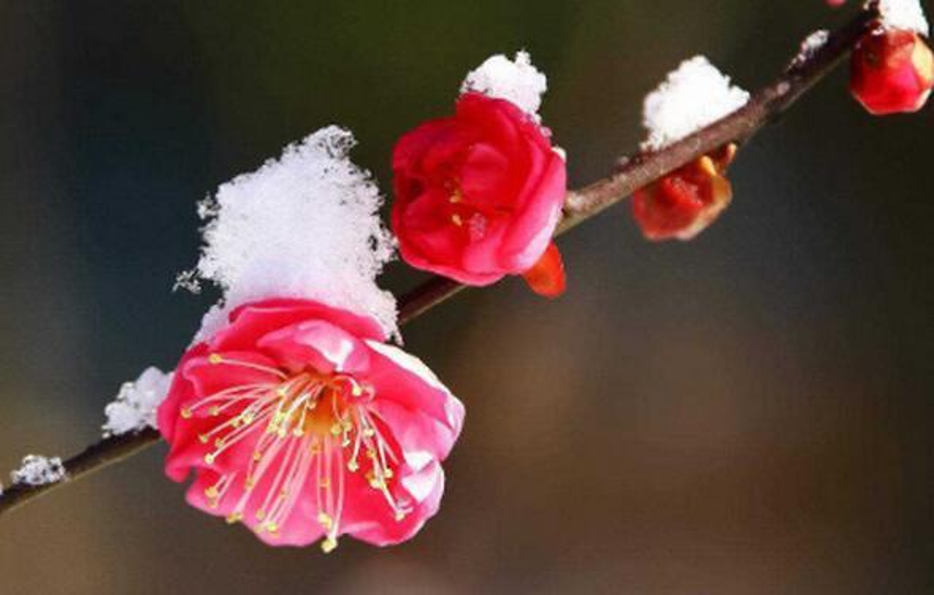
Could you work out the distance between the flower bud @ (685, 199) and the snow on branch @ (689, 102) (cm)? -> About 1.1 centimeters
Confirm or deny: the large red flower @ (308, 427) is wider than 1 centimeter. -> Yes
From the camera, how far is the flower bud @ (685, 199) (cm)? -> About 18.0 centimeters
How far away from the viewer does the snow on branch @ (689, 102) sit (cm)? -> About 18.7 centimeters
